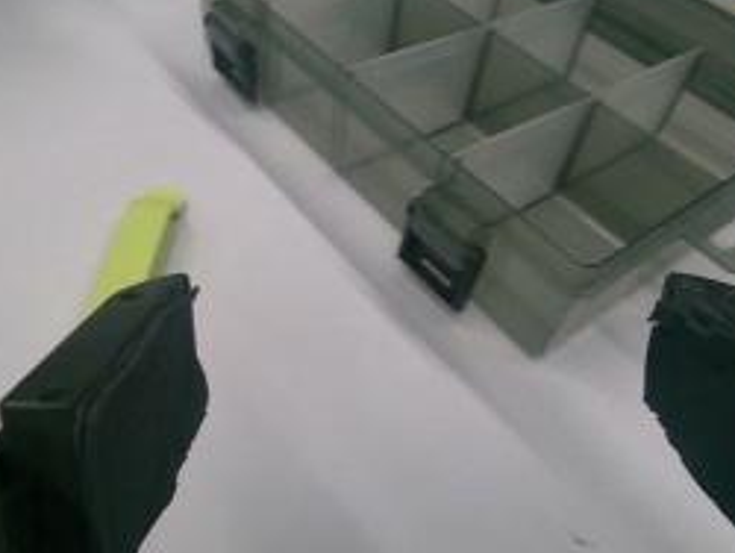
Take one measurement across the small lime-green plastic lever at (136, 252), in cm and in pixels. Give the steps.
Physical size ≈ 1.5 cm
Edge pixels: (114, 244), (163, 263)
Apparent size = √((163 − 114)² + (263 − 244)²) = 53 px
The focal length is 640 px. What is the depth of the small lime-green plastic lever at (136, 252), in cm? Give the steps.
Depth = focal length × physical size ÷ apparent size = 640 × 1.5 ÷ 53 = 18.1 cm
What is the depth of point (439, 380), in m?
0.18
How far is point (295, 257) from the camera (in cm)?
20.0
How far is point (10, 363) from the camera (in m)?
0.17
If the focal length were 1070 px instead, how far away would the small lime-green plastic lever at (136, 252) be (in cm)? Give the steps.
Depth = focal length × physical size ÷ apparent size = 1070 × 1.5 ÷ 53 = 30.3 cm
